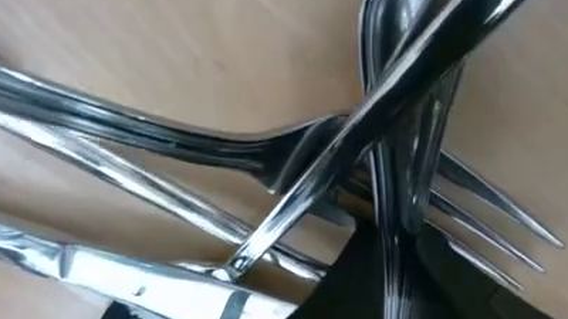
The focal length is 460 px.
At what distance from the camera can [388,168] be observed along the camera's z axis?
3.62 inches

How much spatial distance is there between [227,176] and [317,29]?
1.45 inches

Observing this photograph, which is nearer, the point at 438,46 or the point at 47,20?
the point at 438,46

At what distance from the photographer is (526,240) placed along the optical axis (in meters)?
0.102

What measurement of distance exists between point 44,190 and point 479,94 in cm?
10.2

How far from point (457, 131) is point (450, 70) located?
1.7cm

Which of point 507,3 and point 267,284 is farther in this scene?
point 267,284

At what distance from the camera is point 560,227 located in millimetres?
99

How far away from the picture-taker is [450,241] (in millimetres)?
103

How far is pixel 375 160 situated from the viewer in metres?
0.092

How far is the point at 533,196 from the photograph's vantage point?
9.7cm

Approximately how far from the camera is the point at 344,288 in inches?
2.89

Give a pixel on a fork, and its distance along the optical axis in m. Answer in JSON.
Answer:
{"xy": [492, 227], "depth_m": 0.100}

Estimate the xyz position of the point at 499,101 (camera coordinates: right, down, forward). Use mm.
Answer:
(44, -12, 92)

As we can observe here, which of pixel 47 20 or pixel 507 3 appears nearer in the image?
pixel 507 3

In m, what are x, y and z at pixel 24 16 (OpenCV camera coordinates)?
(-0.052, -0.029, 0.102)

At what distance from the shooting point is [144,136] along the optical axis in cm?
10.4

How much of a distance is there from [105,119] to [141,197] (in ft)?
0.063
